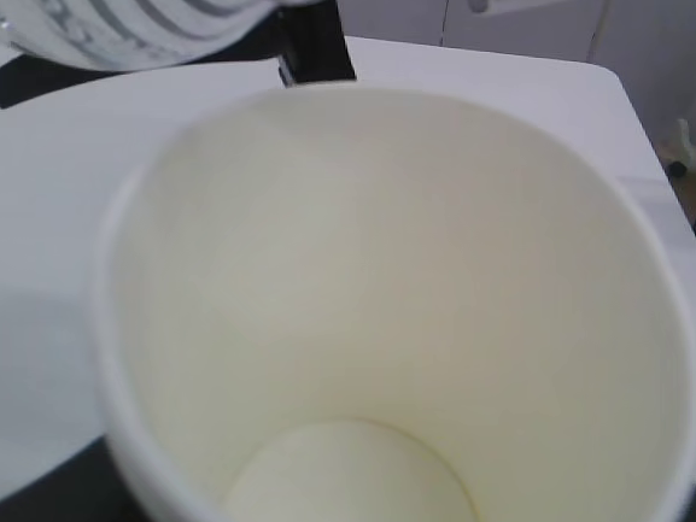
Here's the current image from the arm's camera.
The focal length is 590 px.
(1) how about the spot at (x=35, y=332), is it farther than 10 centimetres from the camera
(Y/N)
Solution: Y.
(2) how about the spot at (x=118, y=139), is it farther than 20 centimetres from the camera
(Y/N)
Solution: Y.
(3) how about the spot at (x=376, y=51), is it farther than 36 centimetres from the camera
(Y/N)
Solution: Y.
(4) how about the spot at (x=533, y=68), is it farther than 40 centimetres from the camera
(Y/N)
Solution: Y.
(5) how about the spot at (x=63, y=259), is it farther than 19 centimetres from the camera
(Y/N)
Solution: Y.
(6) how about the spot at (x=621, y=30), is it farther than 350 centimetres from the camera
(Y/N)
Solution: N.
